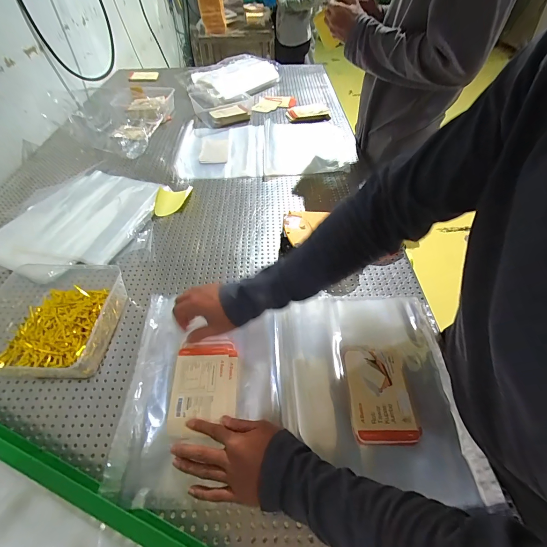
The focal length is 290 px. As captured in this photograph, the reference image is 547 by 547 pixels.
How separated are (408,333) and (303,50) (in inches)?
99.12

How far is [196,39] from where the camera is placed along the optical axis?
2050 millimetres

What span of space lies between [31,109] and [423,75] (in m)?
1.09

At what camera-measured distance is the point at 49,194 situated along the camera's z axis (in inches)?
29.90

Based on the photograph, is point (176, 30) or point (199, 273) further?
point (176, 30)

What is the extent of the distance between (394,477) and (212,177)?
2.785 feet

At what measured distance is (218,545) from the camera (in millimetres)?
345

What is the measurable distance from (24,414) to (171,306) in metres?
0.26

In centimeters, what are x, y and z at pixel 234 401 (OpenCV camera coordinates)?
(-5.9, 19.7, 44.1)

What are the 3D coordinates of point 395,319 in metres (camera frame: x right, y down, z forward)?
(0.221, 0.083, 0.517)

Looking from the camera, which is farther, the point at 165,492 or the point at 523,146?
the point at 165,492

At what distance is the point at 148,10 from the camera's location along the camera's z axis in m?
1.99

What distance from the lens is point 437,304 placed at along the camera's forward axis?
1.834 ft

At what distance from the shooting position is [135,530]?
0.29 m

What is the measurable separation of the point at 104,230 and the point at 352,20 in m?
0.78

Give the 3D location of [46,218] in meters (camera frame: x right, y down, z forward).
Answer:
(-0.555, -0.136, 0.702)

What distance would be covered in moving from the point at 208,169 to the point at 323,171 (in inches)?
13.99

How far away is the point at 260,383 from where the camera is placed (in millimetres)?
460

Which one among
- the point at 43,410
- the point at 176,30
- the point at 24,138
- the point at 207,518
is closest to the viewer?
the point at 207,518

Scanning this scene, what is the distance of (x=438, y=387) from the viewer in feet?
1.48

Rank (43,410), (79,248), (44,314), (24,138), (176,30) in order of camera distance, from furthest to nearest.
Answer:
(176,30) → (24,138) → (79,248) → (44,314) → (43,410)

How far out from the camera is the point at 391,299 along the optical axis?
0.55 meters

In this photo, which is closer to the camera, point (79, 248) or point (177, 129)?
point (79, 248)
